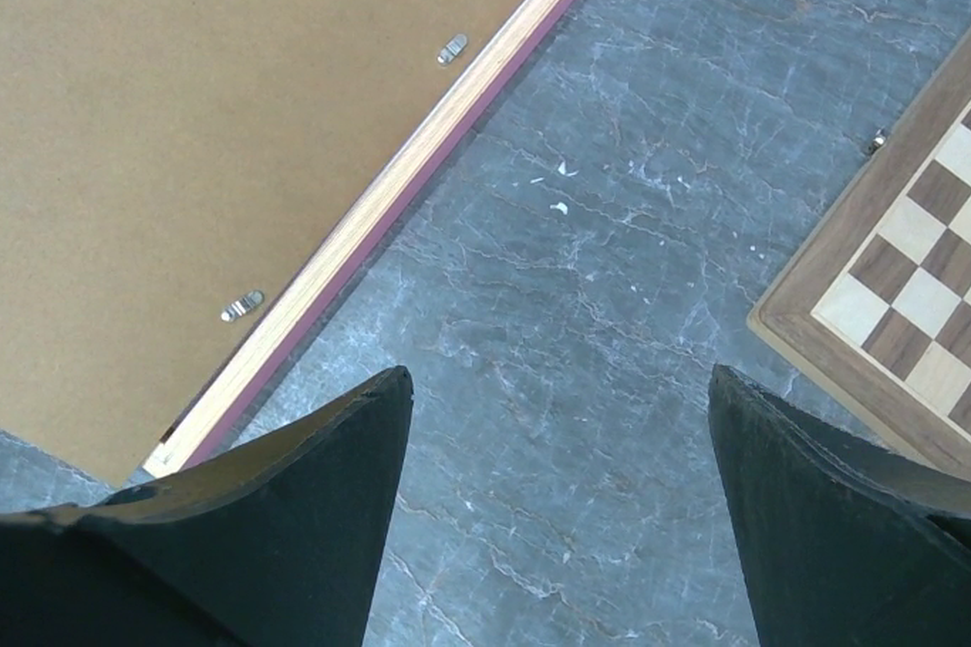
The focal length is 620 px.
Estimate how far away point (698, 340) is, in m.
0.358
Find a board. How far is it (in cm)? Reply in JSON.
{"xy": [970, 316], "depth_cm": 34.2}
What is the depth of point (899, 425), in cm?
32.8
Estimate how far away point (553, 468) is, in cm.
34.1
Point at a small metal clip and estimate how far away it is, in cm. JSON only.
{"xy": [245, 305], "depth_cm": 33.2}
